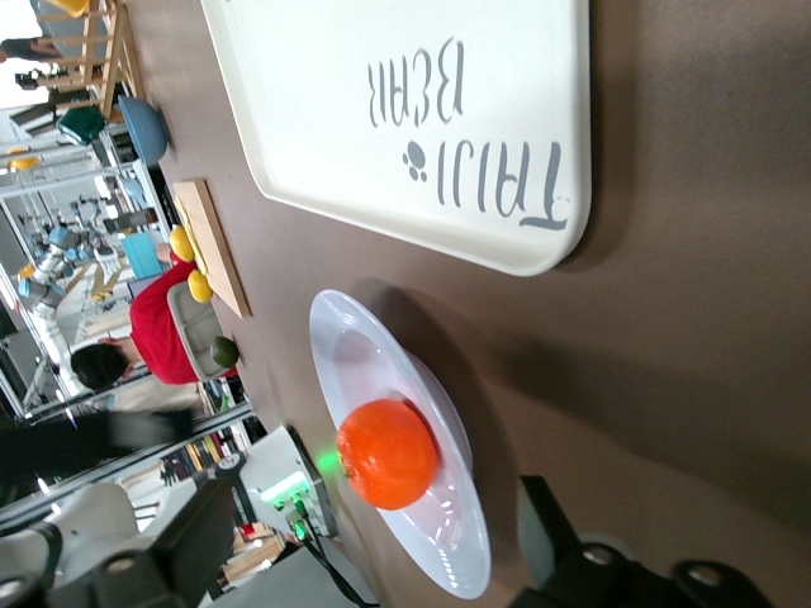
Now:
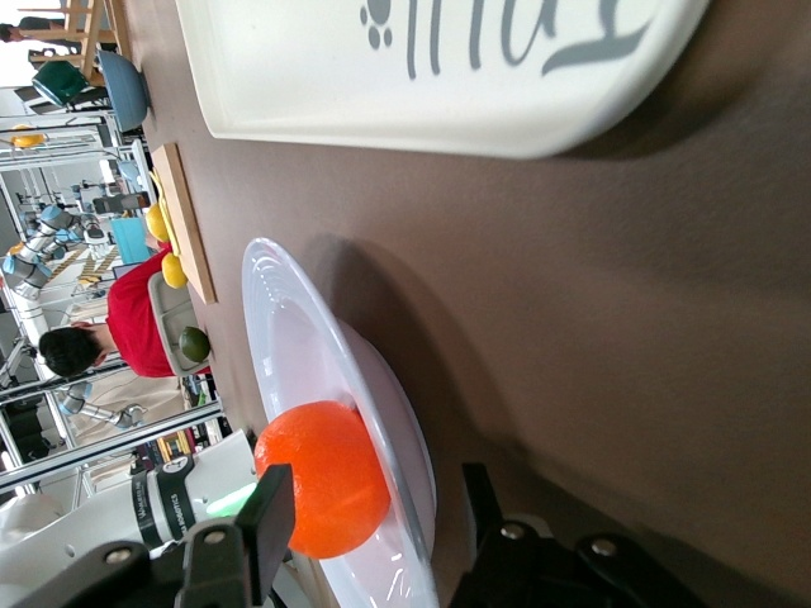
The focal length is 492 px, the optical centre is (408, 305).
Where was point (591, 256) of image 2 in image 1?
[553, 316]
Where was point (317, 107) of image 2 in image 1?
[367, 198]
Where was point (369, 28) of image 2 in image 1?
[409, 167]
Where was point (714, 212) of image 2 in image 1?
[604, 304]
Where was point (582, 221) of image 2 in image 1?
[547, 298]
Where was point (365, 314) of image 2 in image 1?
[410, 336]
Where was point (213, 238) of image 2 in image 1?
[250, 264]
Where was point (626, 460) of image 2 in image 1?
[582, 422]
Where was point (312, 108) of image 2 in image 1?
[363, 198]
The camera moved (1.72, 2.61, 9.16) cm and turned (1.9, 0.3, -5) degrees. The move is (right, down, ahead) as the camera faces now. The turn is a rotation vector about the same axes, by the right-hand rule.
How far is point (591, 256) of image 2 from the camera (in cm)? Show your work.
Same point in image 1: (553, 316)
Lens distortion: small
Without the rotation = (553, 316) rotated by (-1.9, -0.3, 5) degrees = (548, 345)
Disparity in y = 345 - 256 = 89 px
Pixels from centre = 345 - 305 = 40 px
Depth = (focal length * move down - pixels from centre * move ahead) / disparity = (492 * 2.61 - 40 * 9.16) / 89 = (1284.12 - 366.4) / 89 = 917.72 / 89 = 10.3 cm
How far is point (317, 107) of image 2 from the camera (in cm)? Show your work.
Same point in image 1: (367, 198)
Lens distortion: small
Without the rotation = (367, 198) rotated by (-1.9, -0.3, 5) degrees = (373, 212)
Disparity in y = 212 - 107 = 105 px
Pixels from centre = 212 - 305 = -93 px
Depth = (focal length * move down - pixels from centre * move ahead) / disparity = (492 * 2.61 - (-93) * 9.16) / 105 = (1284.12 - (-851.88)) / 105 = 2136 / 105 = 20.3 cm
